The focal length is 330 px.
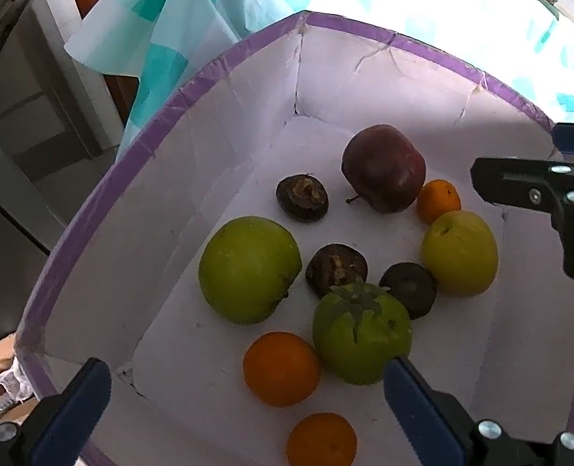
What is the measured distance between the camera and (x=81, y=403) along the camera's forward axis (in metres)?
0.072

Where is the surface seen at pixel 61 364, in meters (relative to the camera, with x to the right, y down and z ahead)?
(-0.101, 0.058, 0.117)

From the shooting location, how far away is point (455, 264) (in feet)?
0.691

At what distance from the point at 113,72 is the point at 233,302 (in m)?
0.217

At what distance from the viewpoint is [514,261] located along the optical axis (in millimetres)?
241

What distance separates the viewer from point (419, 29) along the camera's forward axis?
16.57 inches

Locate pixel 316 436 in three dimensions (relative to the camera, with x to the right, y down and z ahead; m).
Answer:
(0.019, 0.111, 0.160)

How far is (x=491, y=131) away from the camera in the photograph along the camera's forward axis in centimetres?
25.1

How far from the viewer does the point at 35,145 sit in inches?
15.90

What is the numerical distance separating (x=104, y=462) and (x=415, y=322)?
220mm

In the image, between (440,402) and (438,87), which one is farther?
(438,87)

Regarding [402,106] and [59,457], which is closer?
[59,457]

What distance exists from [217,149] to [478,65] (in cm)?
49.3

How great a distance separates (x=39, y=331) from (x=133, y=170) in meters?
0.088

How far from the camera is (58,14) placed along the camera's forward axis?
67.4 cm

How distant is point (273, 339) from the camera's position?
18.5cm

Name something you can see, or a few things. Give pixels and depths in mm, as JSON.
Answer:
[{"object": "green apple", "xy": [248, 268], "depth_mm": 185}, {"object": "yellow-green fruit", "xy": [460, 252], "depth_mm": 209}, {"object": "green persimmon", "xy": [360, 334], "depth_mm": 168}, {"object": "dark red apple", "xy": [382, 175], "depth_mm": 237}]

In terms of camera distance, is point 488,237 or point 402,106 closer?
point 488,237
